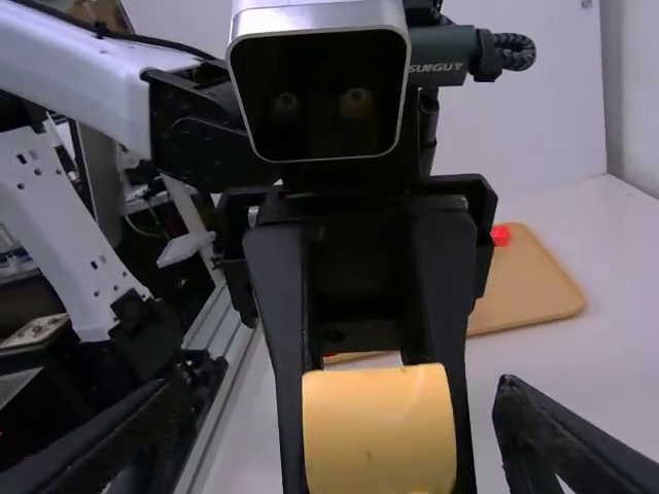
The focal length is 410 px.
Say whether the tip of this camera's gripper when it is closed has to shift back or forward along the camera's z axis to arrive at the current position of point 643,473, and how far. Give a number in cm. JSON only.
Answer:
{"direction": "back", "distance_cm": 4.0}

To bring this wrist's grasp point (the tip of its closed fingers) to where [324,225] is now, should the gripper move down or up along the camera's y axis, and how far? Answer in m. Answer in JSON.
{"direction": "up", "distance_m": 0.043}

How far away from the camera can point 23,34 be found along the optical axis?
0.238 meters

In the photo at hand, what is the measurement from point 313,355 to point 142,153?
181mm

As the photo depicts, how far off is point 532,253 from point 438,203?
55.4cm

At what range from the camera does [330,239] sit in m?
0.138

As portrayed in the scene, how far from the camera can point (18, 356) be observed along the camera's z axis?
3.230ft

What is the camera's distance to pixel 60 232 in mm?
349

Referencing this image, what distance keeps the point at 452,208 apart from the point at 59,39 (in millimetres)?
248

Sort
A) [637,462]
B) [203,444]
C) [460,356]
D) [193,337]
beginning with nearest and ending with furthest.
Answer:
[637,462], [460,356], [203,444], [193,337]

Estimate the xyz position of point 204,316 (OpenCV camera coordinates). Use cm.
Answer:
(-22.7, 11.6, 72.5)

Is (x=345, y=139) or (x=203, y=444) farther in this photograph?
(x=203, y=444)

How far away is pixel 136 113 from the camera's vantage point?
22.2 centimetres

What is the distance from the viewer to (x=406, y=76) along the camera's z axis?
0.101 m

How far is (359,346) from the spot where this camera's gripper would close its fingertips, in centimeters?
7.5

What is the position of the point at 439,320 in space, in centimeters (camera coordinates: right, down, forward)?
(3.0, 1.9, 11.0)

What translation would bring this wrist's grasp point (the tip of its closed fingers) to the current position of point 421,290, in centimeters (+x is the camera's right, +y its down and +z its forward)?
(2.5, -2.4, 2.1)

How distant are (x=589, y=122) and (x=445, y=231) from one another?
806 mm

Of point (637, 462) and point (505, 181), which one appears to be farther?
point (505, 181)

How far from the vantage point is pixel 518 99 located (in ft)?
2.428

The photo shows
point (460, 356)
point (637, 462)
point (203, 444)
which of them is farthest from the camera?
point (203, 444)

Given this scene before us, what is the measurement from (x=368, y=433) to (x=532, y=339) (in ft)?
1.497

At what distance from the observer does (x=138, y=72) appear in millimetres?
216

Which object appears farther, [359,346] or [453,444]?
[359,346]

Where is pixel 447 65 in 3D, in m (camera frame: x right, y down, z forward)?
(0.033, -0.052, 0.112)

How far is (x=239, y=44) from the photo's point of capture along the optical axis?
0.304ft

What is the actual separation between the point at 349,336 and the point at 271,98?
9.7cm
